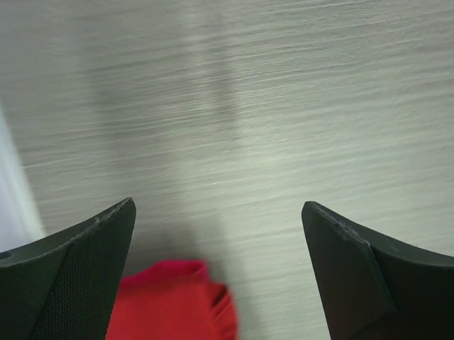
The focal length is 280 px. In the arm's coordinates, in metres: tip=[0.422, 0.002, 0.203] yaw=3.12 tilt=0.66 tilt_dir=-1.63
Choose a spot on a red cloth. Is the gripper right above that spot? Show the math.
Red cloth: pixel (171, 301)
Going straight down, the gripper lands at: (218, 152)
Offset right in the image ≈ -0.055 m
Offset up in the image ≈ -0.166 m
Image right, in the arm's axes = (cos(yaw), sin(yaw)) = (cos(3.12), sin(3.12)) = (-1.000, 0.022)
Image up, in the arm's axes = (-sin(yaw), cos(yaw)) = (-0.022, -1.000)
Move = offset right × image right + offset up × image up = -0.055 × (-1.000, 0.022) + (-0.166) × (-0.022, -1.000) = (0.059, 0.165) m
New position = tip + move = (0.422, 0.002) + (0.059, 0.165) = (0.481, 0.167) m
Length of the move = √(0.059² + 0.165²) = 0.175 m
Lined up (within 0.02 m)? 0.175 ≥ 0.02, so no
